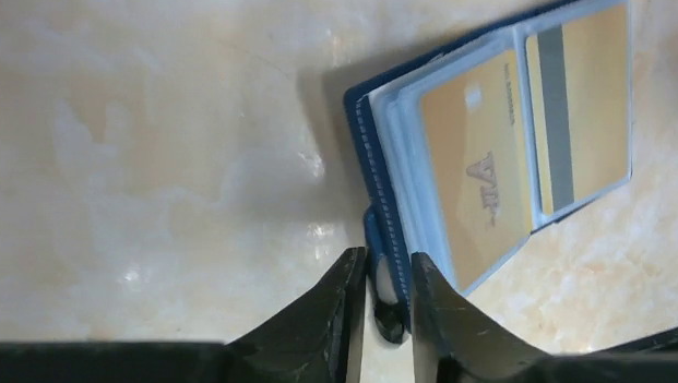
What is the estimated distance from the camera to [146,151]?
14.8 cm

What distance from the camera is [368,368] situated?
0.697ft

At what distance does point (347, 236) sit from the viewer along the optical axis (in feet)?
0.61

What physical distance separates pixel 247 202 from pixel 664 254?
282 millimetres

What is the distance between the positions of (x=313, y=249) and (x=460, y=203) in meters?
0.06

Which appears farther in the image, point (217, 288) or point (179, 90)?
point (217, 288)

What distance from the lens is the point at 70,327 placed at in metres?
0.15

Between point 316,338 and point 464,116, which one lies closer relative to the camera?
point 316,338

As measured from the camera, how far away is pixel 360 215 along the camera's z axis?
0.611 ft

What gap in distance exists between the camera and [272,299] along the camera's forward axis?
181mm

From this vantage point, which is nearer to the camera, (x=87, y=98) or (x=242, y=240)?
(x=87, y=98)

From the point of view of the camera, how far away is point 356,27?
6.41 inches

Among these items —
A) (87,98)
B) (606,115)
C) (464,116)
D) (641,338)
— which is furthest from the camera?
(641,338)

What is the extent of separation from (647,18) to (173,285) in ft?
0.81

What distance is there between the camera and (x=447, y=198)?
169 millimetres

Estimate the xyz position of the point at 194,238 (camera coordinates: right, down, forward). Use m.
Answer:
(-0.048, 0.016, 0.162)

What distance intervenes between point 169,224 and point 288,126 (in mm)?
50

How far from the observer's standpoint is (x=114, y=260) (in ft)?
0.50

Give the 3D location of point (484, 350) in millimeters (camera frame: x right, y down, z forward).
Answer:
(22, 25, 71)

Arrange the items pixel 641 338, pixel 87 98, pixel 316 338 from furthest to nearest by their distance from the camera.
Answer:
pixel 641 338, pixel 87 98, pixel 316 338

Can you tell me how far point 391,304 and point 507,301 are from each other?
0.280ft

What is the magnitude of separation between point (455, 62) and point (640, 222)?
0.621 ft

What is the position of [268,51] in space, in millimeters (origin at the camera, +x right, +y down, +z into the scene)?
(-22, -44, 154)
